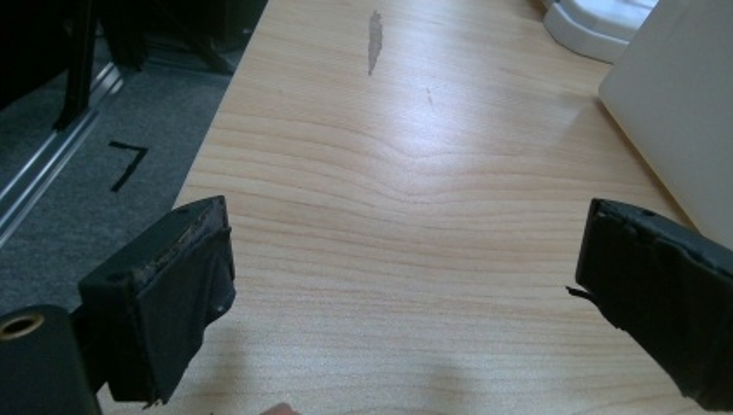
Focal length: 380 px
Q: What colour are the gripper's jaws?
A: Black
Q: I'd like the distance from the camera to the spot at pixel [445, 232]. Tell me briefly.
A: Its depth is about 14.7 centimetres.
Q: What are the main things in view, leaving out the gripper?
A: A table, carpeted floor, metal rail and white objects
Q: How far does the camera sit from the spot at pixel [673, 294]? Tell me briefly.
A: That's 6.8 centimetres.
Q: Depth comparison between the point @ [597, 21] and the dark scuff @ [374, 40]: which is farther? Tell me briefly.
A: The point @ [597, 21], it's more distant.
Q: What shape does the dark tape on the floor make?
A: It makes an angled shape like a number 7.
